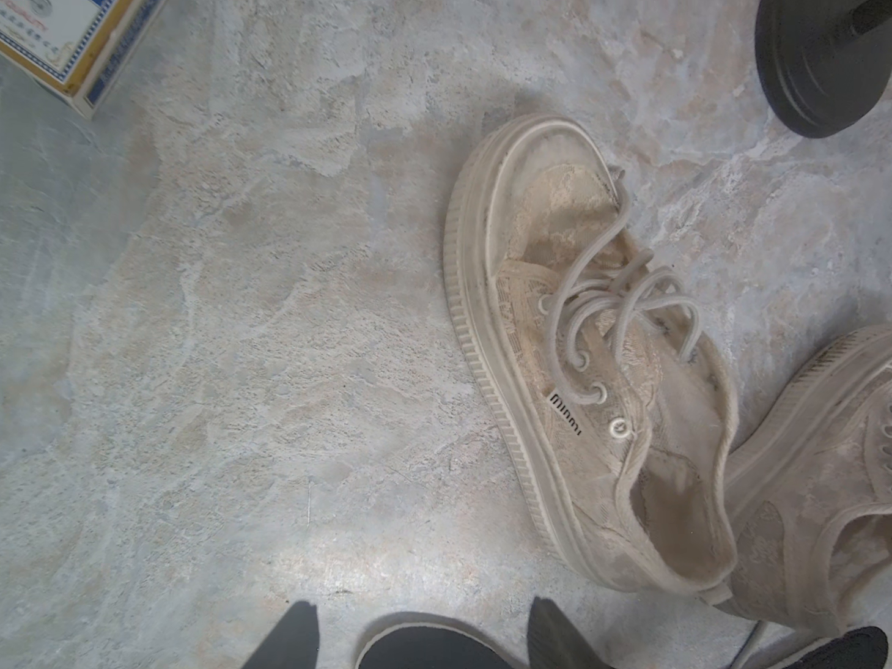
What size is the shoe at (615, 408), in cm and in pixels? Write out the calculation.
Real size: about 22.4 cm
Edge pixels: (500, 129), (692, 593)
Size in pixels = sqrt((692 - 500)^2 + (593 - 129)^2) = 502 px
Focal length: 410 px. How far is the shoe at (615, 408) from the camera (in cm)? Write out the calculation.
Depth = focal length * real size / size in pixels = 410 * 22.4 / 502 = 18.3 cm
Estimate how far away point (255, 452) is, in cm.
21.3
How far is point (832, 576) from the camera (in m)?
0.24
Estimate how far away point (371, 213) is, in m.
0.22
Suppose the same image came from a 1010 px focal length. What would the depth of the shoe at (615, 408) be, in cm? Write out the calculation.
Depth = focal length * real size / size in pixels = 1010 * 22.4 / 502 = 45.1 cm
